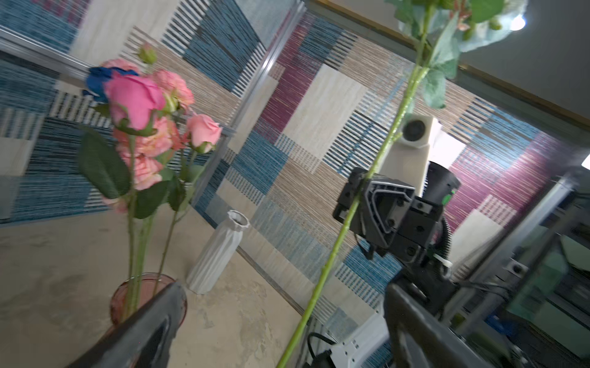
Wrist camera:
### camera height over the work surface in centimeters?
50.3

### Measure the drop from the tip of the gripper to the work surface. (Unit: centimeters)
44.5

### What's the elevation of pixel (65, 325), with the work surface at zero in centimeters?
0.0

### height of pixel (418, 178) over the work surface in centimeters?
54.6

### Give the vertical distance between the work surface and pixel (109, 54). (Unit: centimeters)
41.8

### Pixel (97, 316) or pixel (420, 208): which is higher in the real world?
pixel (420, 208)

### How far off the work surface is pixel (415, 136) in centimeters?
57.7

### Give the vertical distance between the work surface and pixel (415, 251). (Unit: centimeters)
48.6

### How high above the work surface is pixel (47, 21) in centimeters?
41.8

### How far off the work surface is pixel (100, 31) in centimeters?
45.1

